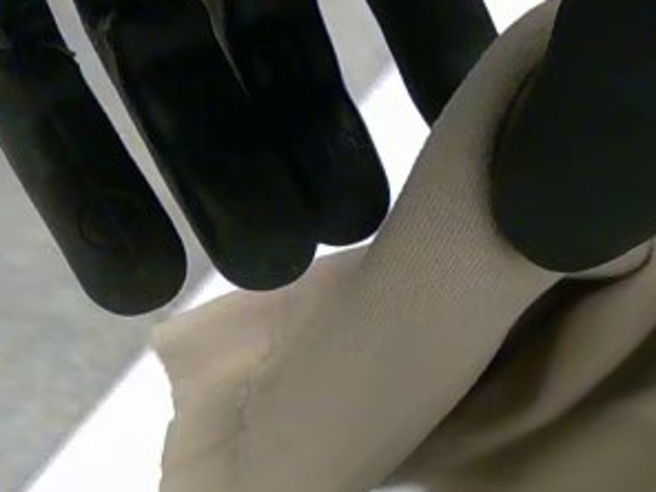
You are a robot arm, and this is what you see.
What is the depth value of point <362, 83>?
Roughly 73.3cm.
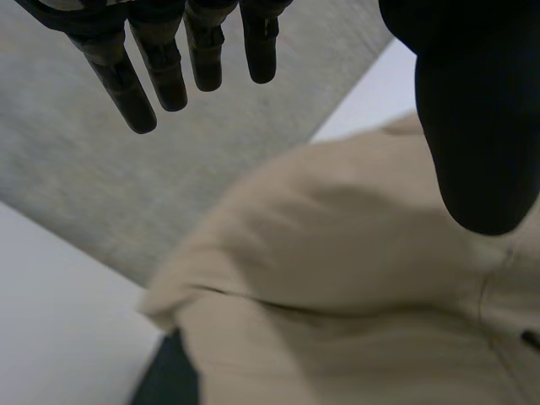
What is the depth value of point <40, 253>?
Roughly 43.5cm.
